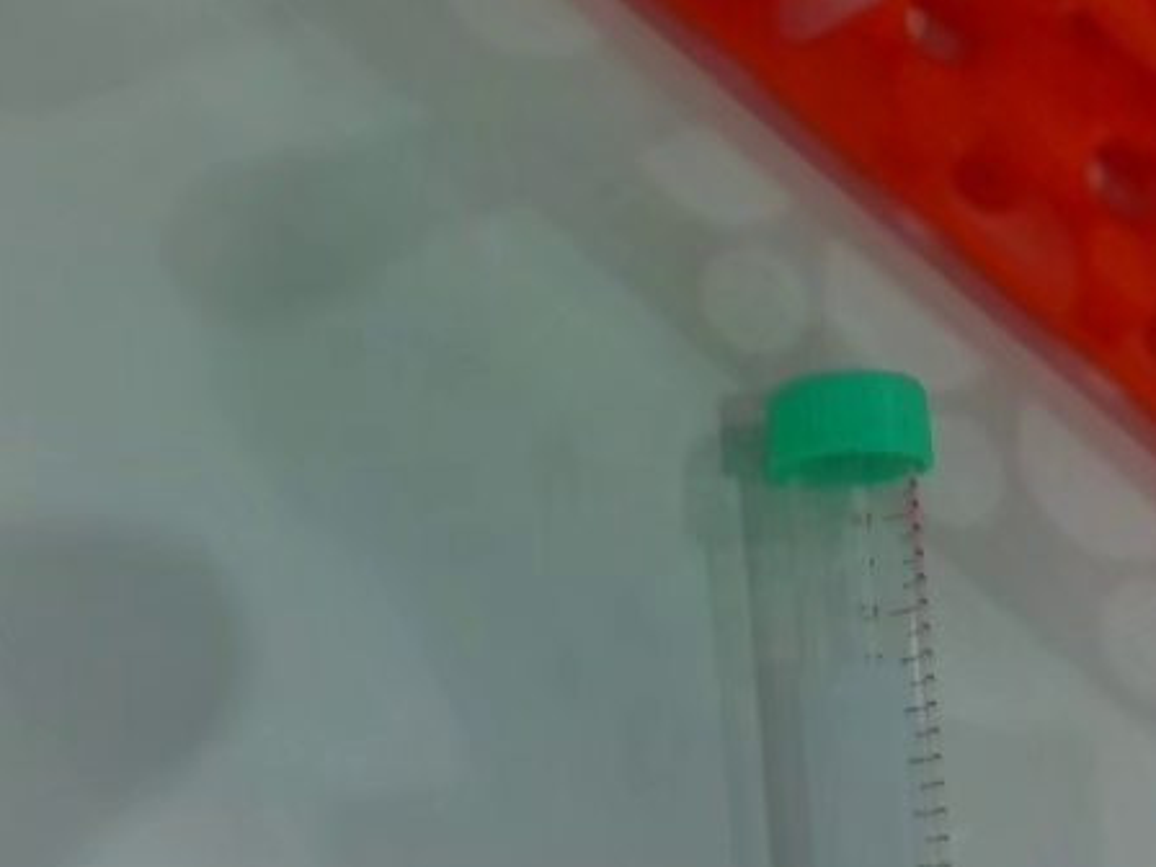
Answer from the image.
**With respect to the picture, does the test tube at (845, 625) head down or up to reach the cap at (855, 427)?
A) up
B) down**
A

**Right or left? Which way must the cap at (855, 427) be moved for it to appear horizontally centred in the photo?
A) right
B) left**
B

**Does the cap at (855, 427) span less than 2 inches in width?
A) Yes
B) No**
A

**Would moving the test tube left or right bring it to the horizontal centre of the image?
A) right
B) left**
B

